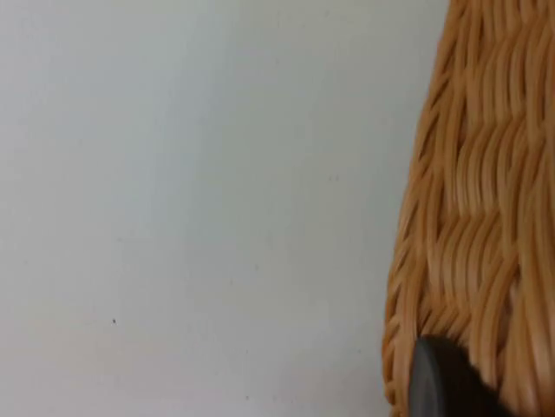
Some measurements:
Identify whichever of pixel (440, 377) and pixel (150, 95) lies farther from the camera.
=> pixel (150, 95)
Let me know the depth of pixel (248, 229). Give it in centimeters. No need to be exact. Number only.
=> 18
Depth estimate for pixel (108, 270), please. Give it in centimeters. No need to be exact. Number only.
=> 17
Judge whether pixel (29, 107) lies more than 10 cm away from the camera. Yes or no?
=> yes
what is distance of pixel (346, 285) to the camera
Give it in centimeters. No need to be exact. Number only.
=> 20
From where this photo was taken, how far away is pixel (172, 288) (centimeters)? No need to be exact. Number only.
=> 17
